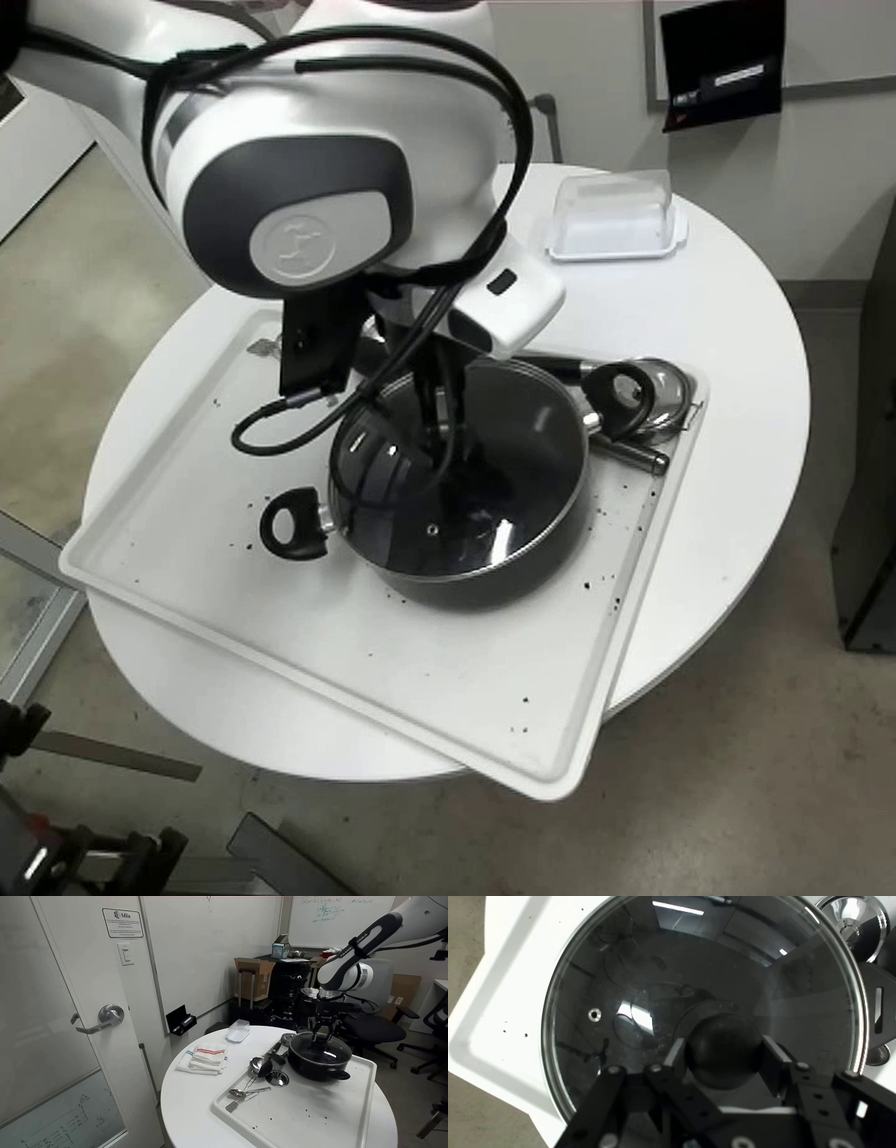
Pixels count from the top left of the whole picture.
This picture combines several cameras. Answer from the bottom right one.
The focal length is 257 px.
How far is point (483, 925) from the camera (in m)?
1.011
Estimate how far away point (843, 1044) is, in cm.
20.3
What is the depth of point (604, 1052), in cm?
20.3
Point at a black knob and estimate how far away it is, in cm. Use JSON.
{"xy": [725, 1050], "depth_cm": 15.6}
